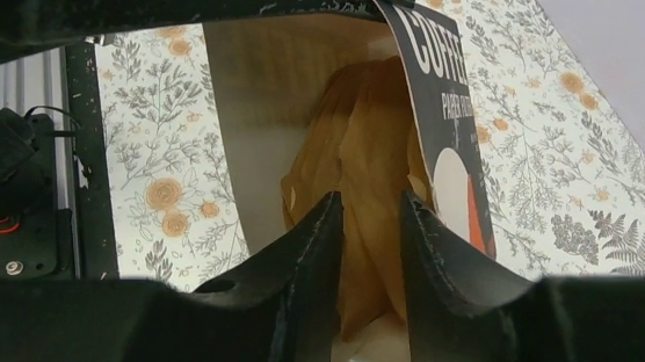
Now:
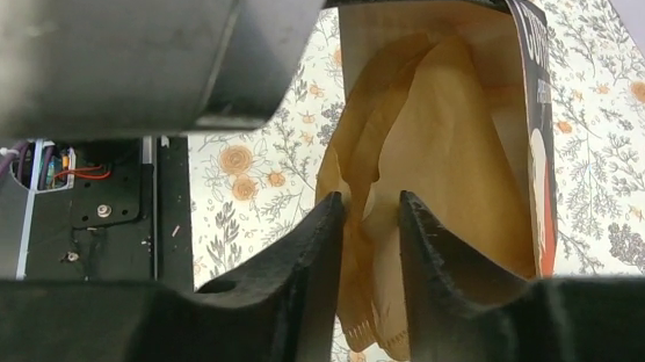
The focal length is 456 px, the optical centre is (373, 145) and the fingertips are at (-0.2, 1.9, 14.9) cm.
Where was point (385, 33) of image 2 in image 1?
[273, 55]
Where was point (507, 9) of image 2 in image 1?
[385, 20]
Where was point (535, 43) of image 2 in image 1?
[433, 53]
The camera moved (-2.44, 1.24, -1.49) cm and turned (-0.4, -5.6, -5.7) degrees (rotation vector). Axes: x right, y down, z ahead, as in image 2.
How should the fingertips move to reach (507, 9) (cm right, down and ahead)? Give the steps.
Match in image 1: (385, 20)
Lens distortion: small
Without the rotation = (385, 20) rotated by (0.4, 5.6, 5.7) degrees = (443, 20)
Shift in x = 443 - 507 = -64 px
Pixels from centre = 443 - 373 = 70 px
Depth = (focal length · move right - pixels from centre · move ahead) / shift = (456 · (-2.44) - 70 · (-1.49)) / (-64) = (-1112.64 - (-104.3)) / (-64) = -1008.34 / (-64) = 15.8 cm
Right of the camera = (x - centre x) · depth / focal length = (507 - 373) · 15.8 / 456 = 4.6 cm
Down from the camera = (y - centre y) · depth / focal length = (9 - 145) · 15.8 / 456 = -4.7 cm
From the fingertips = (right, down, depth) - fingertips = (4.6, -4.7, 15.8) - (-0.2, 1.9, 14.9) = (4.8, -6.6, 0.9) cm
Would the fingertips close on that exact spot? no
